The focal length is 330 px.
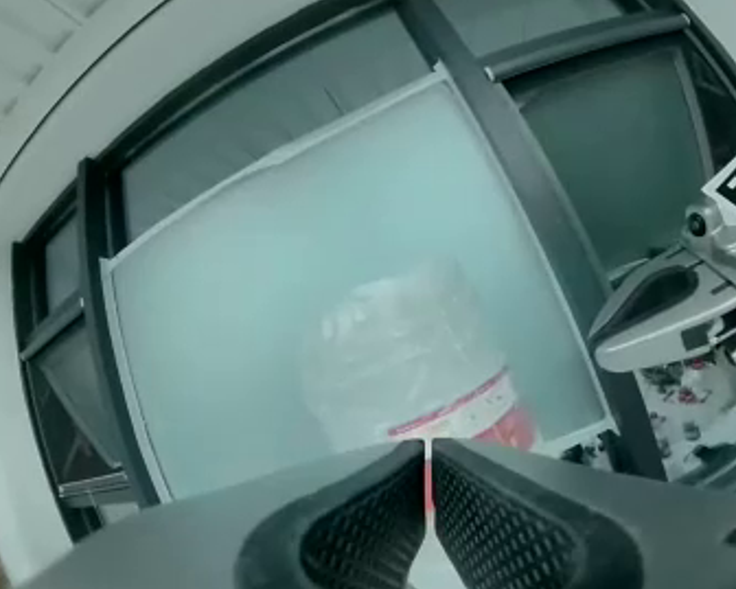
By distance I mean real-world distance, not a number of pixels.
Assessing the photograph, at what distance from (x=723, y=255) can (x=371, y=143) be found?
101.4 centimetres

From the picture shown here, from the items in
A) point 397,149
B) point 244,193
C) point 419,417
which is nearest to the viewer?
point 419,417

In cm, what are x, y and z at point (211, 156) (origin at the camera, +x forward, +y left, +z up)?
(130.0, 67.5, 57.5)

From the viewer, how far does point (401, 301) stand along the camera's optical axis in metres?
0.333

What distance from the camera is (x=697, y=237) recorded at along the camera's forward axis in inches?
6.75

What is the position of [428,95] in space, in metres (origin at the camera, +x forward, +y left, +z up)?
(0.977, -0.185, 0.664)

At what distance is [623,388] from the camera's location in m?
0.664

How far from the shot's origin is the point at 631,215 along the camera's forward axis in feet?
2.624

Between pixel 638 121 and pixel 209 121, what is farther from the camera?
pixel 209 121

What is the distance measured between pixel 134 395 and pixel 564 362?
63.36 inches

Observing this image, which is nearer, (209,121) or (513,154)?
(513,154)

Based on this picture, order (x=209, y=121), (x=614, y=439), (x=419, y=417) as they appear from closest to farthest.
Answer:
(x=419, y=417) → (x=614, y=439) → (x=209, y=121)

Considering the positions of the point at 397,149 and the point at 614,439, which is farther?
the point at 397,149

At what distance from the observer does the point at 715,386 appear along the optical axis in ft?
2.837

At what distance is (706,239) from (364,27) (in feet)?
4.820

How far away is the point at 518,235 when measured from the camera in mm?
876

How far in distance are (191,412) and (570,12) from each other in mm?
2116

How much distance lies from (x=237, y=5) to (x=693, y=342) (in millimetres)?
1596

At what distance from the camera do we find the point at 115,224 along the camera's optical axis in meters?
1.428

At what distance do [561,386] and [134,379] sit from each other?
1597 mm

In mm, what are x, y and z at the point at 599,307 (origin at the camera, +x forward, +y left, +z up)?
(699, -570, -37)

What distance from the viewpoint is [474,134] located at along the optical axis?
0.924m

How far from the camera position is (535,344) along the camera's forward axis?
0.849 meters
